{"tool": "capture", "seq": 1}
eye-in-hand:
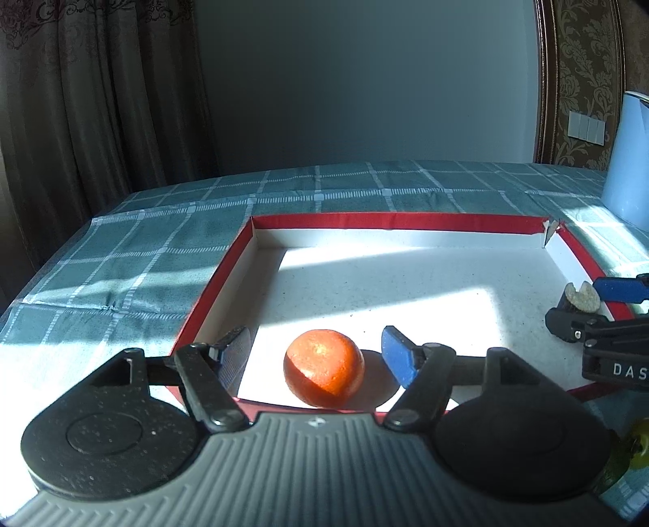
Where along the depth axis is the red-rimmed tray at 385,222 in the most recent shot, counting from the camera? ~0.275 m.
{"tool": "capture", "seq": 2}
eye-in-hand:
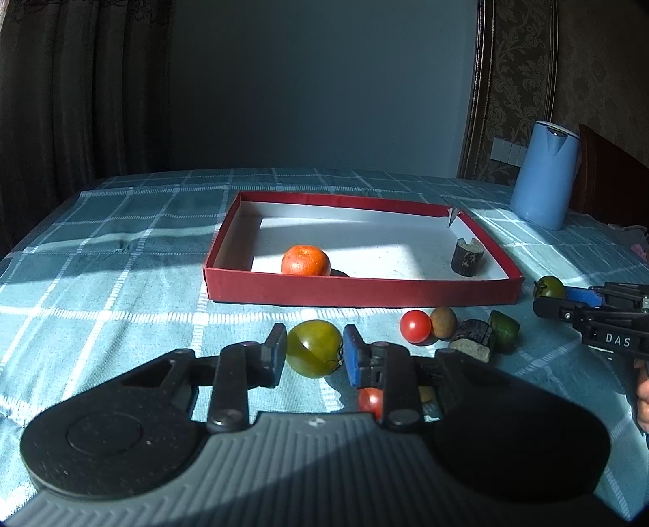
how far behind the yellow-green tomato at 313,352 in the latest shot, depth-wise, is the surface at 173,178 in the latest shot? ~0.390 m.
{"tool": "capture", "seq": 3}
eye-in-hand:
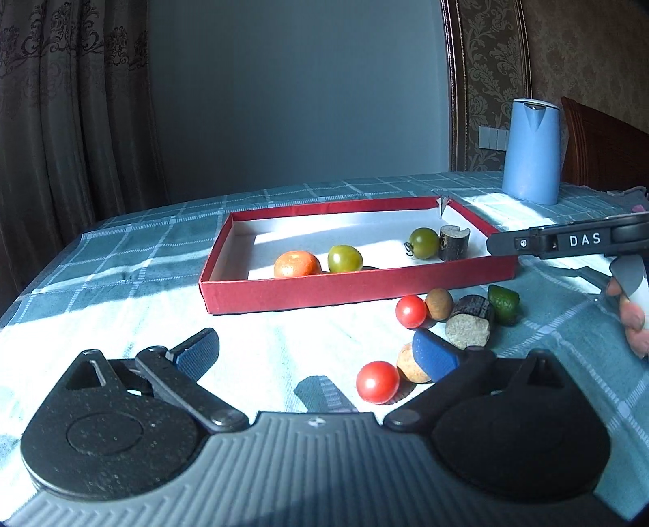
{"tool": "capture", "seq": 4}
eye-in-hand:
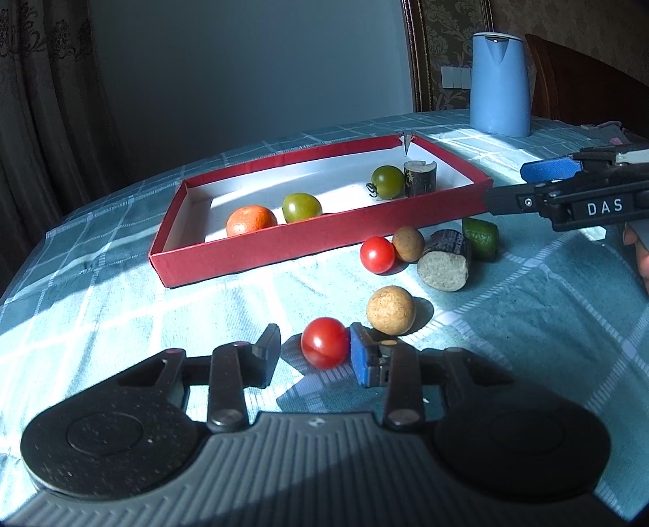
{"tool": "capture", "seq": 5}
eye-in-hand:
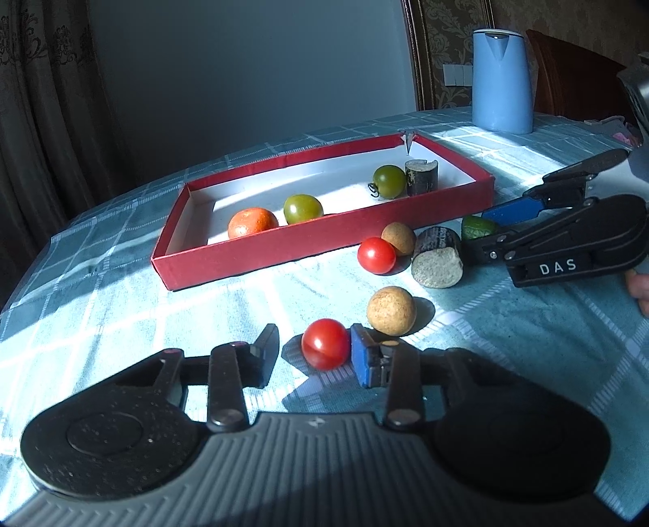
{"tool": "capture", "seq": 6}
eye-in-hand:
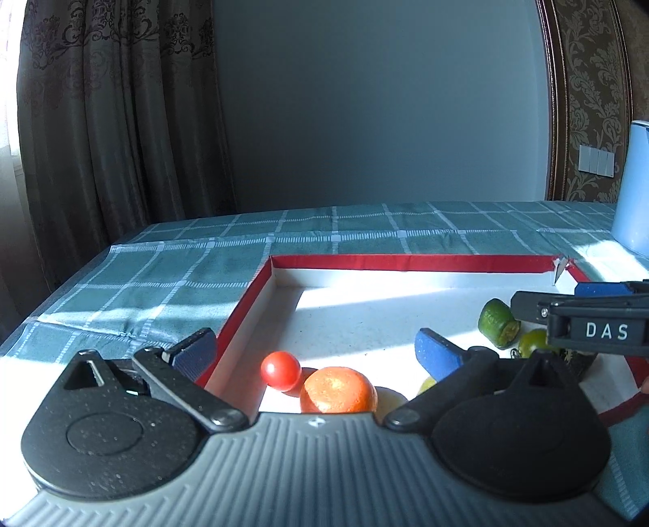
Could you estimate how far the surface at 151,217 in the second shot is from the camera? ~0.378 m.
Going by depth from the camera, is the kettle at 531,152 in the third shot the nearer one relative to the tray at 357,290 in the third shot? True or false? False.
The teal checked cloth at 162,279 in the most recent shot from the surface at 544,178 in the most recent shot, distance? ~1.105 m.
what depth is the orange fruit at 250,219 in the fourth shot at ~0.241 m.
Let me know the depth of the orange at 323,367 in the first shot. ~0.145 m.
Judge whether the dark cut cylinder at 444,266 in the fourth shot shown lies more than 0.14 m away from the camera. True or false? True.
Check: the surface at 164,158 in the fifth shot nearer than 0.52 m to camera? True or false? False.
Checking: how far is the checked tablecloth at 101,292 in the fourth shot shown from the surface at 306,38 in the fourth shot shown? ~1.100 m.
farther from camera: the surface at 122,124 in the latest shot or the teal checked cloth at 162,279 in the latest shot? The surface at 122,124 in the latest shot.
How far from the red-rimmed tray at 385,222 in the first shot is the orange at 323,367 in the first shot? ~0.168 m.
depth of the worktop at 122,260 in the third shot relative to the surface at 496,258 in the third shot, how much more ~0.109 m.
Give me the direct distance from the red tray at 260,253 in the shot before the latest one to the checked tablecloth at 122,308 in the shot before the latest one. ~0.137 m.
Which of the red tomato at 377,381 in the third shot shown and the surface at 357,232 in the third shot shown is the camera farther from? The surface at 357,232 in the third shot shown.
